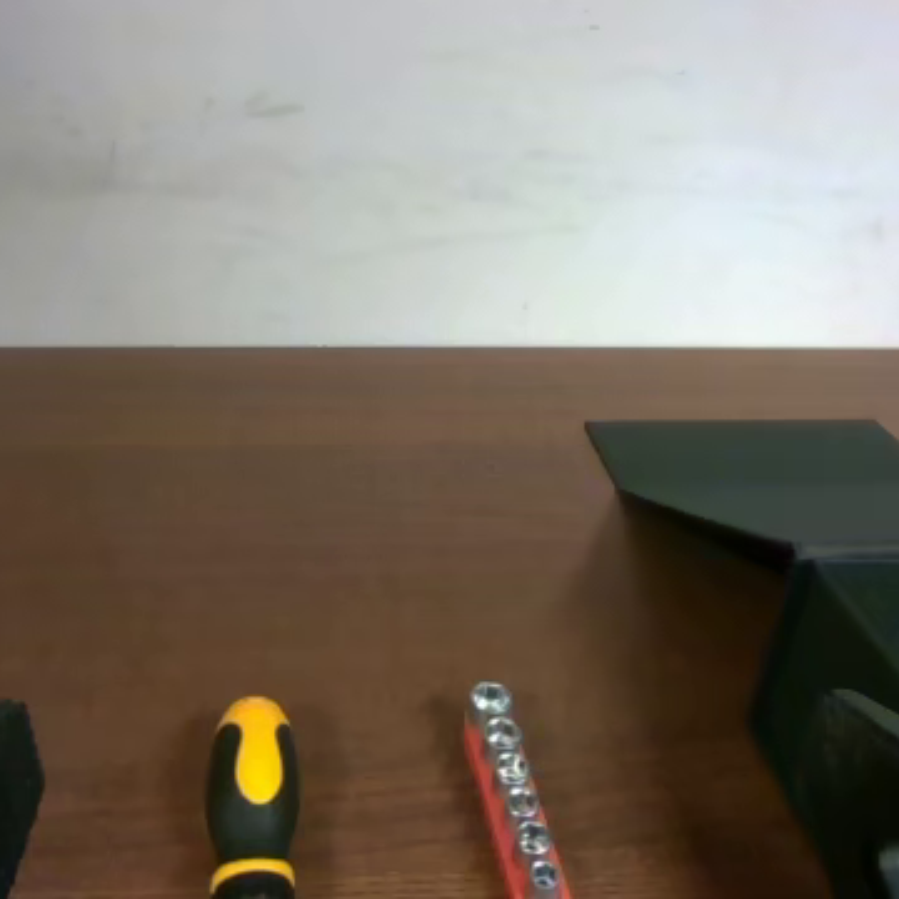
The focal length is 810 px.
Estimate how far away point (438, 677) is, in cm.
34.2
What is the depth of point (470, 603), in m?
0.384
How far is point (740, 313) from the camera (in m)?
0.653
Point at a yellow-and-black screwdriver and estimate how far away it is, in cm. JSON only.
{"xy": [255, 757], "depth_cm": 26.4}
